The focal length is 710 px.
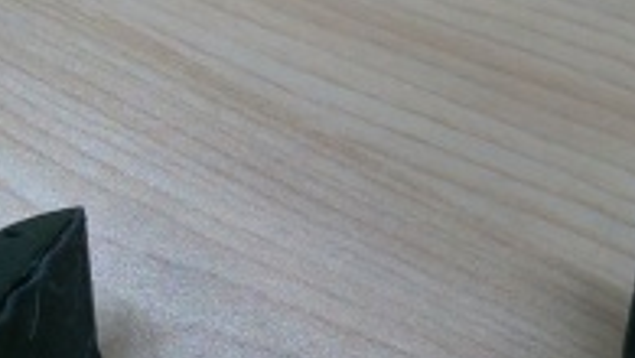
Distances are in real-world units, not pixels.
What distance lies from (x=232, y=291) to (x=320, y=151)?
0.029 m

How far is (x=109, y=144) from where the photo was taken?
0.120m

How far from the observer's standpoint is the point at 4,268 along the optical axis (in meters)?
0.072

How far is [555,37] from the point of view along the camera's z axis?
133 millimetres

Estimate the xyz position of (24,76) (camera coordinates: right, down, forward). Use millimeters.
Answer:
(-53, -18, 127)

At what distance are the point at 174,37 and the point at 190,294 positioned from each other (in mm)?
52

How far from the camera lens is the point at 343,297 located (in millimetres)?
106

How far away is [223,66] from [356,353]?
0.058 m

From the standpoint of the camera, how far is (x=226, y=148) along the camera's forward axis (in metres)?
0.120

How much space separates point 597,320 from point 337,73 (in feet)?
0.196

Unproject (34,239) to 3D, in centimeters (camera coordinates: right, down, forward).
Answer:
(-3.2, 0.7, 7.8)

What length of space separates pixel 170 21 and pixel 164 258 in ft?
0.162

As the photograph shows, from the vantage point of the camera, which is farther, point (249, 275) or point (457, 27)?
point (457, 27)

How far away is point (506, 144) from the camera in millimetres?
121

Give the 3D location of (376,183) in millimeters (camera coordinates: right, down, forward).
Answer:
(9, 1, 117)

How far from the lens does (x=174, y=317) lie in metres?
0.104

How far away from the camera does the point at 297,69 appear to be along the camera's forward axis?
0.129m

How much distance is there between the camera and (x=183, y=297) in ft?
0.347

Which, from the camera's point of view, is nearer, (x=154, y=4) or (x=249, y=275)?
(x=249, y=275)

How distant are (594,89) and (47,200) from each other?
3.78 inches
